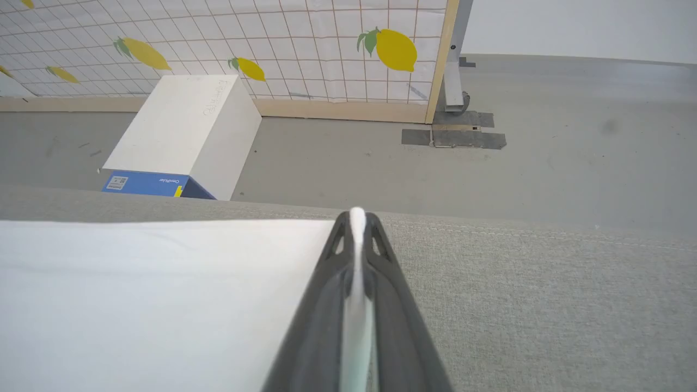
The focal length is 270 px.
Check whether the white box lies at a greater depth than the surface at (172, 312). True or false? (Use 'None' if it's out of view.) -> true
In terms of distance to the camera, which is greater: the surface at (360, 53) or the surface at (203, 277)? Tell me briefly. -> the surface at (360, 53)
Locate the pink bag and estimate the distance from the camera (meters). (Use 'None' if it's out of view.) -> None
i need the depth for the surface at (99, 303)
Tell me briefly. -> Close to 0.181 meters.
